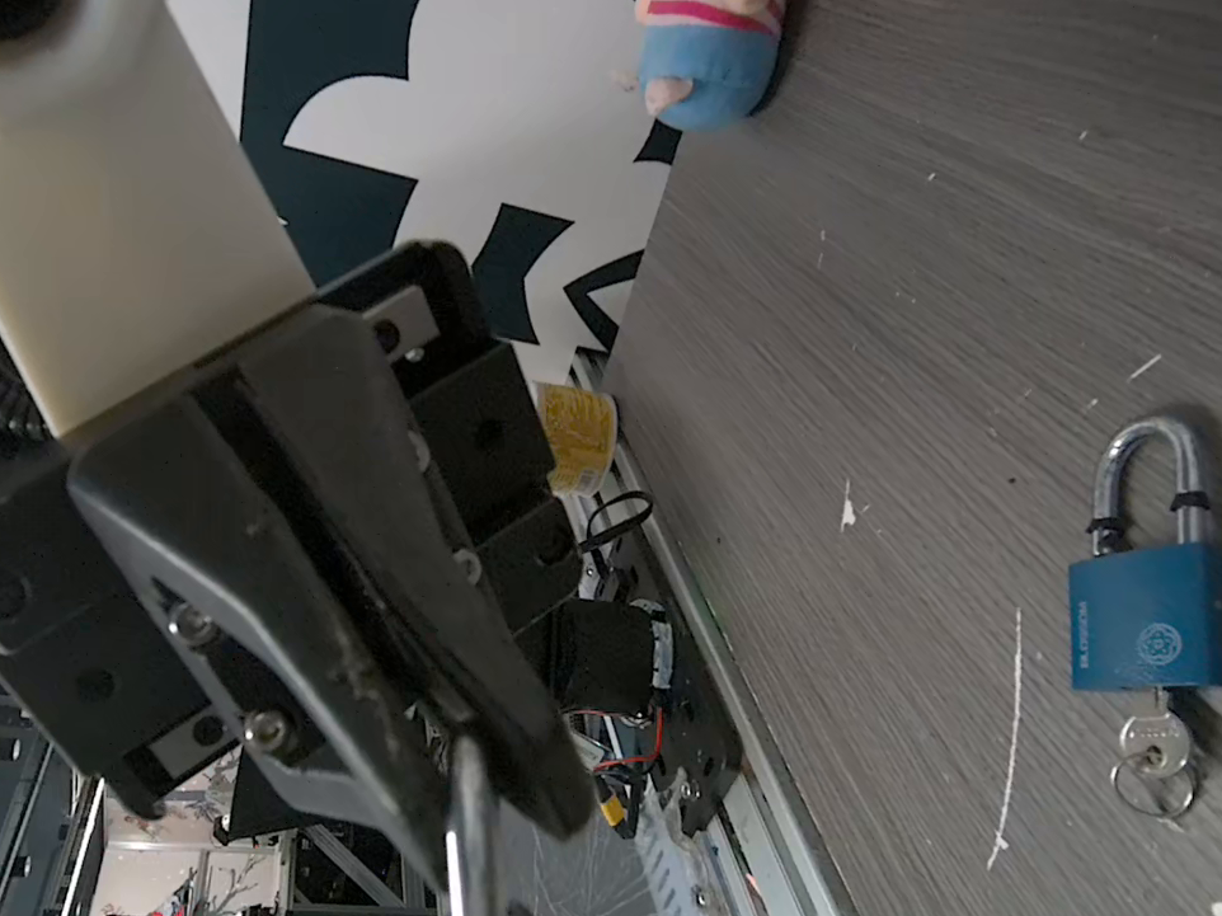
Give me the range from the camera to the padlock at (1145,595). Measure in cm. 22.3 cm
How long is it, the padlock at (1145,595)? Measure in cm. 7.3 cm
